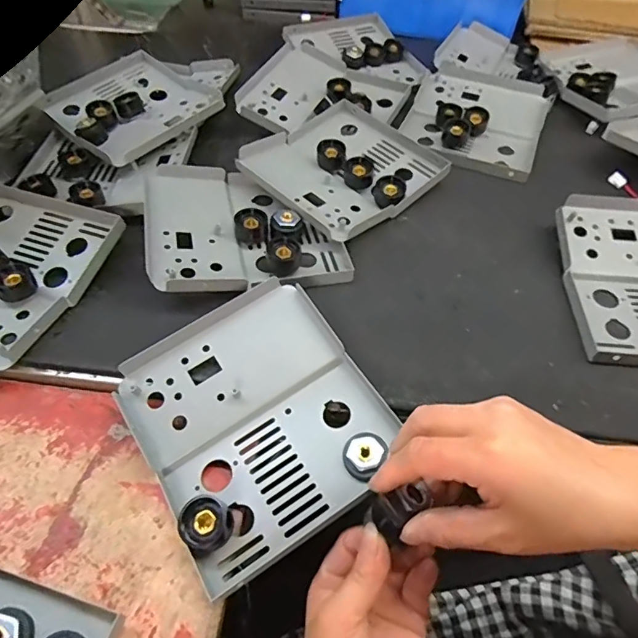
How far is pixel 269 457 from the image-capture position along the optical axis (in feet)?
1.111

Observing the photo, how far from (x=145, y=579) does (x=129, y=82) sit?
591 millimetres

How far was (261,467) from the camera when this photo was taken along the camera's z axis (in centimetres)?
33.6

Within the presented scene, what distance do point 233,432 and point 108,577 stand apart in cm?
11.4

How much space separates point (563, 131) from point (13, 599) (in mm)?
701

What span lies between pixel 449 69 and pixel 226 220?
40.4 cm

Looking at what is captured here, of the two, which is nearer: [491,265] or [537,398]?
[537,398]

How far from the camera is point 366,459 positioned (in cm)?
31.9

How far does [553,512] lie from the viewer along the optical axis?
8.67 inches

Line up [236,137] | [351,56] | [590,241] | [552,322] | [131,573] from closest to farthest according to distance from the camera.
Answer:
[131,573] < [552,322] < [590,241] < [236,137] < [351,56]

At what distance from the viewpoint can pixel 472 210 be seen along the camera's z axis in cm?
51.4

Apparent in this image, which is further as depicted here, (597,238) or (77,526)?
(597,238)

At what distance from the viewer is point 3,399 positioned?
1.228 feet

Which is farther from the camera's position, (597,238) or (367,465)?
(597,238)

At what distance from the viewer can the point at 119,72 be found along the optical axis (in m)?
0.636

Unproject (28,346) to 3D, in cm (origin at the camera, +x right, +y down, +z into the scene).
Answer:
(-22.4, 2.1, 37.9)

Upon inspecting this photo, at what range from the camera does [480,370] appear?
378 mm

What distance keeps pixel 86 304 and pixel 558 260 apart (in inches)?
16.73

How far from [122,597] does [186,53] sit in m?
0.752

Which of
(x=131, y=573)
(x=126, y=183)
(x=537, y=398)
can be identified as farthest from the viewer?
(x=126, y=183)

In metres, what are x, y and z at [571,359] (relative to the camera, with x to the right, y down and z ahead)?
(0.199, 0.032, 0.387)

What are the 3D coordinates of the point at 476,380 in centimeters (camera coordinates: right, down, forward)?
(12.0, 4.6, 37.2)

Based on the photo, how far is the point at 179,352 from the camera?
1.215ft
